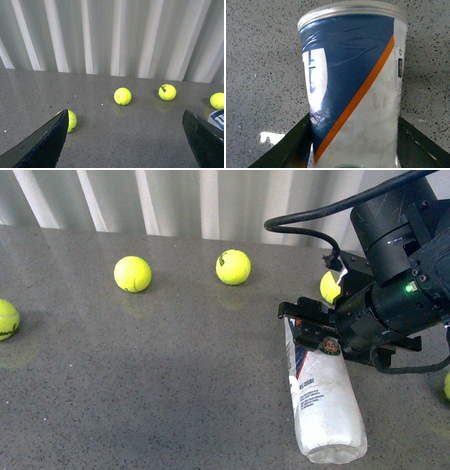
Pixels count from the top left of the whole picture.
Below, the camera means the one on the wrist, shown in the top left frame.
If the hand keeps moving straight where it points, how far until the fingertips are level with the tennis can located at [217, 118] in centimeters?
20.7 centimeters
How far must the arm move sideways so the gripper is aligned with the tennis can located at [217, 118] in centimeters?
Right: 28.3 centimeters
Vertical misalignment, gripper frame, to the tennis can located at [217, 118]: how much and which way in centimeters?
Down: 19.9 centimeters
